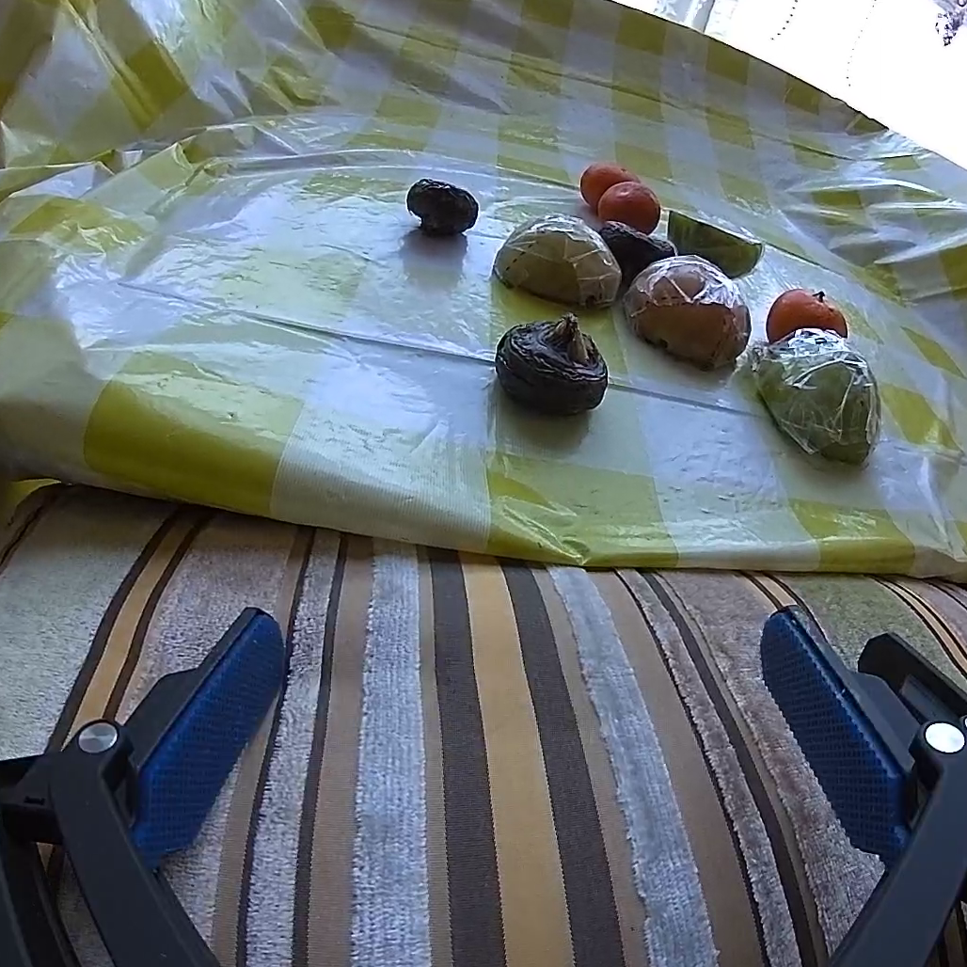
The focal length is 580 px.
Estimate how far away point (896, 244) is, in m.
0.48
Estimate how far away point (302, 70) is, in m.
0.43
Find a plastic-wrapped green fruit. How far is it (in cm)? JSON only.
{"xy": [815, 385], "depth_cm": 22.1}
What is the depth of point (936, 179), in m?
0.49
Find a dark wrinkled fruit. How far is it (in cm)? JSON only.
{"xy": [548, 368], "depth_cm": 19.0}
